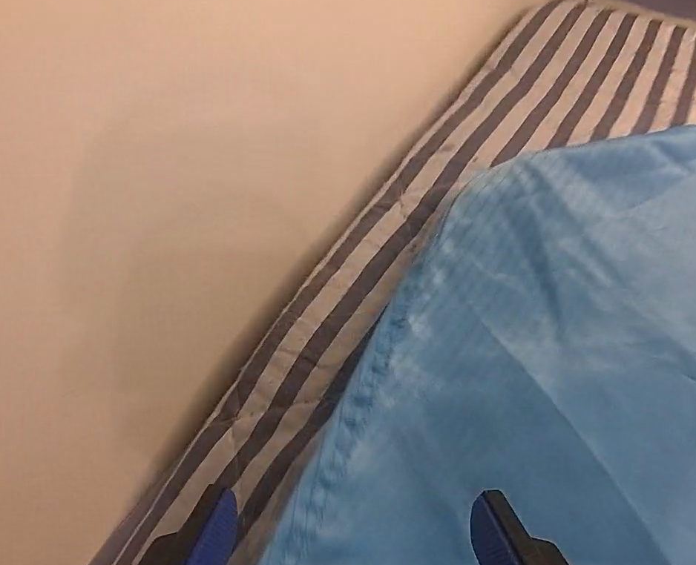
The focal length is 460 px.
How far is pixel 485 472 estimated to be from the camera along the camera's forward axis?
0.15 metres

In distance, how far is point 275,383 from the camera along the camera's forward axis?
0.21 meters

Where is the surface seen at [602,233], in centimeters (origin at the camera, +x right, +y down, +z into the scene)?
(11.2, -2.6, 17.8)

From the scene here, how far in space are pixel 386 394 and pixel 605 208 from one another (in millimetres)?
132

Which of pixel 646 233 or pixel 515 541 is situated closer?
pixel 515 541

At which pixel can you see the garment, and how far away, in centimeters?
(640, 377), 14.2 centimeters

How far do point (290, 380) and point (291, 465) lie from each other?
4.1cm

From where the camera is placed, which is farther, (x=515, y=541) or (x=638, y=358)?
(x=638, y=358)

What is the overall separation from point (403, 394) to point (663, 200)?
0.15 metres

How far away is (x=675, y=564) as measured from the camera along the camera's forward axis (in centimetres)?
10.2

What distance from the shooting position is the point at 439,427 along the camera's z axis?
0.548ft

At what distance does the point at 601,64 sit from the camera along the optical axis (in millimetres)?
245

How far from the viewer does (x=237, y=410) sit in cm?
21.3

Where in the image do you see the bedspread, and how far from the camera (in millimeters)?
(602,58), 247 millimeters

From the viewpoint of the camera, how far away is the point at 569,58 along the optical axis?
25.5 centimetres

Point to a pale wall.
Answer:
[46,192]

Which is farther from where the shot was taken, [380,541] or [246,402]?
[246,402]

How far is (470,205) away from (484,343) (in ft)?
0.23

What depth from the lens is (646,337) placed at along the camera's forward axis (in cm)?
14.8

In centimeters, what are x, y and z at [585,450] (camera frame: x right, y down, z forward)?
(8.7, 5.7, 13.9)
